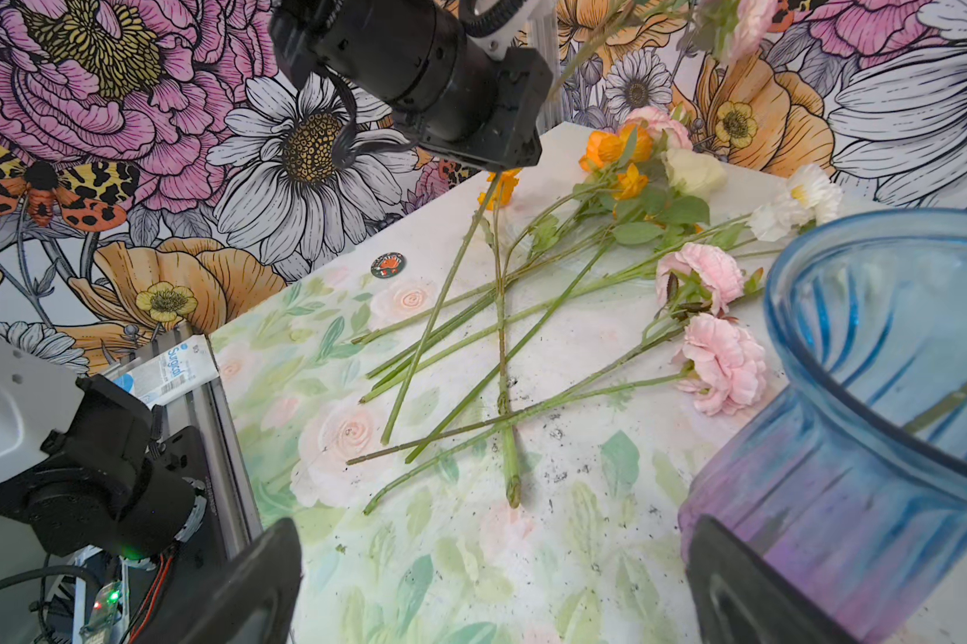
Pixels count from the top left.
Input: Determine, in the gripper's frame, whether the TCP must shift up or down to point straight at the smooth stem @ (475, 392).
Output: Down
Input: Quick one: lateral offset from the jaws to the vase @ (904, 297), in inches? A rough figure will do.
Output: Right 6 in
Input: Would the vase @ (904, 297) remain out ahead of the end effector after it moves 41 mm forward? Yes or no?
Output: Yes
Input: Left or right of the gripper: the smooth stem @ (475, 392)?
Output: Left
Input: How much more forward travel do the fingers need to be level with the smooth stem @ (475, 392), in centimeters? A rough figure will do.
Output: 25 cm
